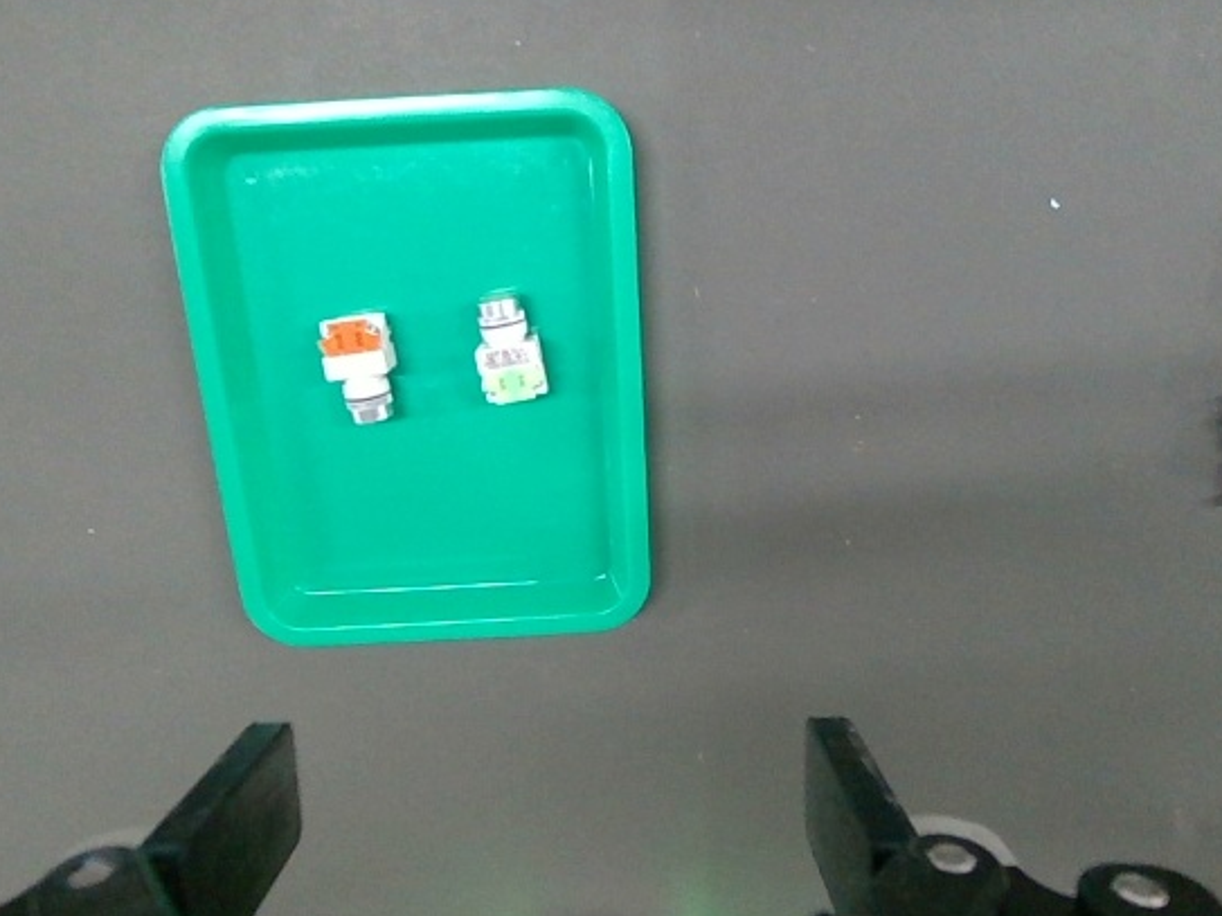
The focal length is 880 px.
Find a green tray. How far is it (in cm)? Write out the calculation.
Location: (464, 516)
Opposite edges: (394, 100), (421, 637)
Size in the image = sqrt((421 - 394)^2 + (637 - 100)^2) = 538 px
Actual size ≈ 32.9 cm
Distance from the camera = focal length * actual size / size in the image = 880 * 32.9 / 538 = 53.8 cm
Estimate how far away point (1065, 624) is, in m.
0.606
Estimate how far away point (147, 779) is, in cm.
63.0
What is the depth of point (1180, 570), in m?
0.596
